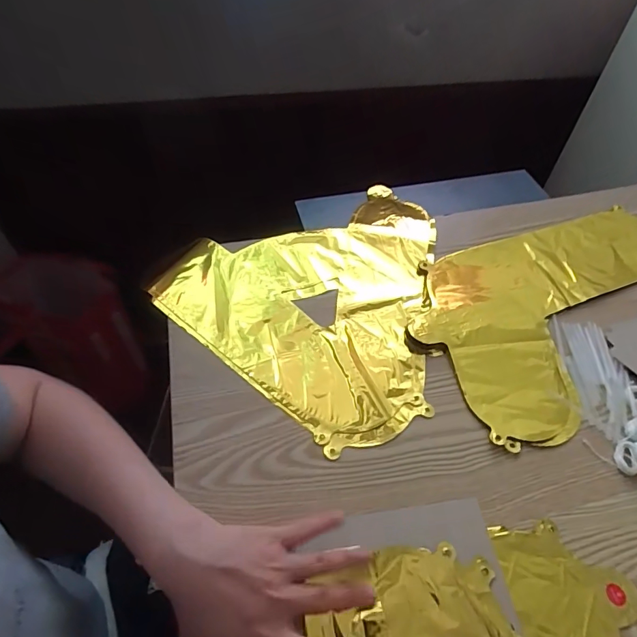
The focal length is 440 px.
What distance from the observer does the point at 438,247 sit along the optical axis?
23.75 inches

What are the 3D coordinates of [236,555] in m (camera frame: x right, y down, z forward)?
(-0.059, 0.170, 0.320)

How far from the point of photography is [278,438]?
43.1cm

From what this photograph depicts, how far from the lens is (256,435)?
0.431 meters

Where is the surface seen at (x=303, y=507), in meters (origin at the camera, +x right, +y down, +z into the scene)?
(-0.013, 0.167, 0.393)

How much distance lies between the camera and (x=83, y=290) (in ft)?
3.527

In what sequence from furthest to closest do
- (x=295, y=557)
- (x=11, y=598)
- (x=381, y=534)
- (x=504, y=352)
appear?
(x=504, y=352) > (x=381, y=534) > (x=295, y=557) > (x=11, y=598)

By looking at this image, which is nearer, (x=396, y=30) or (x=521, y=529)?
(x=521, y=529)

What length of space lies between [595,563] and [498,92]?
909mm

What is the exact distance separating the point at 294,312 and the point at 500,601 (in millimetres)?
336

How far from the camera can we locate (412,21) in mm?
959

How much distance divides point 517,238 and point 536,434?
293mm

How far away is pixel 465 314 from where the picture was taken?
0.525 meters

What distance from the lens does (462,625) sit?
1.113ft

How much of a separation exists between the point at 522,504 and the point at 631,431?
5.75 inches

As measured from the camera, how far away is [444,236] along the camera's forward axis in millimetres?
619

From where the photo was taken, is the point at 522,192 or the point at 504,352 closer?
the point at 504,352

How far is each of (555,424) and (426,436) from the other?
0.439ft

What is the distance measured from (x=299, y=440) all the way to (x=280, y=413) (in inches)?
1.35

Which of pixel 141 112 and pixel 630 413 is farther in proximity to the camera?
pixel 141 112

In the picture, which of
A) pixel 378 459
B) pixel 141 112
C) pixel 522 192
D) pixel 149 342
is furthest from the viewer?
pixel 149 342

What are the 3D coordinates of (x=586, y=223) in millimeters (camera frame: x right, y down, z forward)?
(386, -137, 634)

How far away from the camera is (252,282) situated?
0.553m
